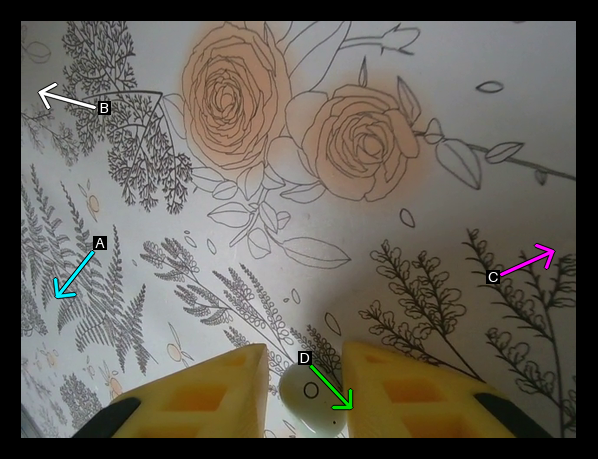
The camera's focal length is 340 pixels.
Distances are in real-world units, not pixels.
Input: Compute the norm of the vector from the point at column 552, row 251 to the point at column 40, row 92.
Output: 19.8cm.
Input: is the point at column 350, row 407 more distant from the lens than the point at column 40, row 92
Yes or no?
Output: No.
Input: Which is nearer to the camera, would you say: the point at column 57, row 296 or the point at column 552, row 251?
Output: The point at column 552, row 251.
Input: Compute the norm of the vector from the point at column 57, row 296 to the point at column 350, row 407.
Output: 18.9cm.
